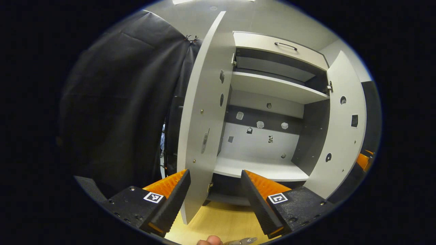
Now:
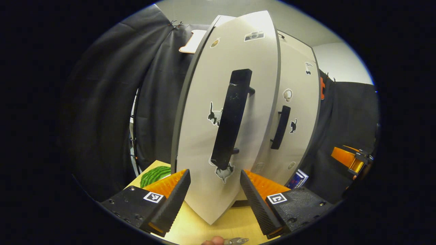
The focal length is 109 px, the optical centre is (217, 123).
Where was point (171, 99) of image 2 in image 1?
hidden
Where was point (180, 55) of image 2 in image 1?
hidden
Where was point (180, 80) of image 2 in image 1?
hidden
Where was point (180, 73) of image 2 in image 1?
hidden
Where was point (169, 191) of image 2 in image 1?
on the gripper
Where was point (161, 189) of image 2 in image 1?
on the gripper
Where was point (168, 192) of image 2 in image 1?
on the gripper
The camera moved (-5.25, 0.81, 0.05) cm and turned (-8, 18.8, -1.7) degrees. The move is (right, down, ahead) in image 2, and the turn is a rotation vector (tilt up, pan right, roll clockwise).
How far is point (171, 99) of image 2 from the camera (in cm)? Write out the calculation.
Same point in image 1: hidden, so can't triangulate
Depth ≈ 67.4 cm
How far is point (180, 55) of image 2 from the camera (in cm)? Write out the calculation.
Same point in image 1: hidden, so can't triangulate
Depth ≈ 62.5 cm
